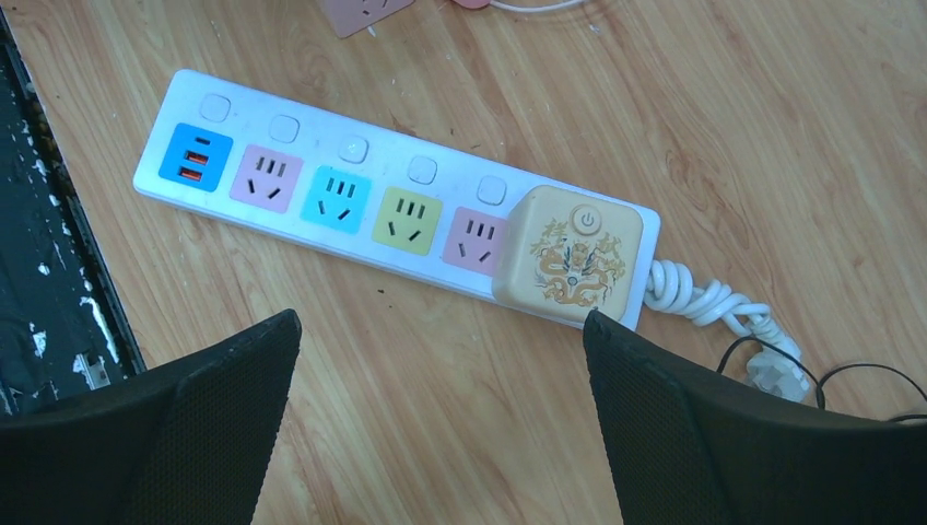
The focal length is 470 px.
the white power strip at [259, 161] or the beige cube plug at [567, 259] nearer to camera the beige cube plug
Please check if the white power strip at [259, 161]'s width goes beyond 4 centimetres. yes
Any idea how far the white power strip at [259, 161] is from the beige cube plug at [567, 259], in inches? 7.1 inches
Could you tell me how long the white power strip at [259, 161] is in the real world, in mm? 299 millimetres
